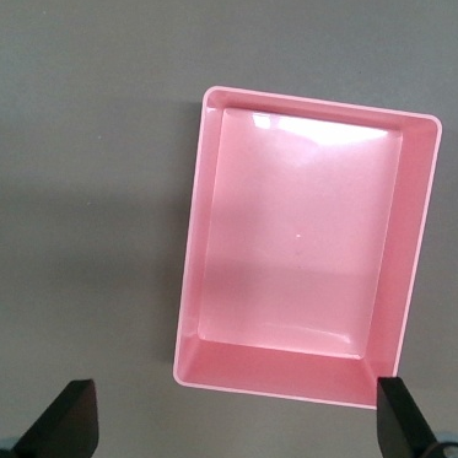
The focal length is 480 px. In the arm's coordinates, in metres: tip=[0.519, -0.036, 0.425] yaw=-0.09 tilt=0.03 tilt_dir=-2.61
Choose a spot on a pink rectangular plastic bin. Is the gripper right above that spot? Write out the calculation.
Pink rectangular plastic bin: at (310, 199)
Spot straight below the gripper: (264, 215)
Offset right in the picture ≈ 0.056 m
Offset up in the picture ≈ 0.019 m
Picture right, in the arm's axes = (cos(yaw), sin(yaw)) = (cos(-0.09), sin(-0.09)) = (0.996, -0.090)
Picture up, in the arm's axes = (-sin(yaw), cos(yaw)) = (0.090, 0.996)
Move = offset right · picture right + offset up · picture up = 0.056 · (0.996, -0.090) + 0.019 · (0.090, 0.996) = (0.057, 0.014) m
New position = tip + move = (0.519, -0.036) + (0.057, 0.014) = (0.576, -0.022) m
Distance to move = √(0.057² + 0.014²) = 0.059 m
Lined up (within 0.02 m)? 0.059 ≥ 0.02, so no
